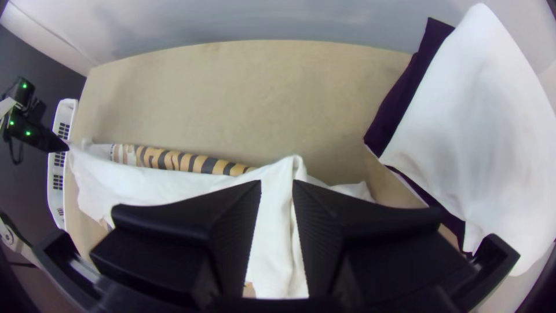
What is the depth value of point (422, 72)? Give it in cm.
14.7cm.
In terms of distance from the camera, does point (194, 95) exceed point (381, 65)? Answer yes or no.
Yes.
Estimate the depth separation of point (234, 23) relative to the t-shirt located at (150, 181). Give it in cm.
16.9cm.
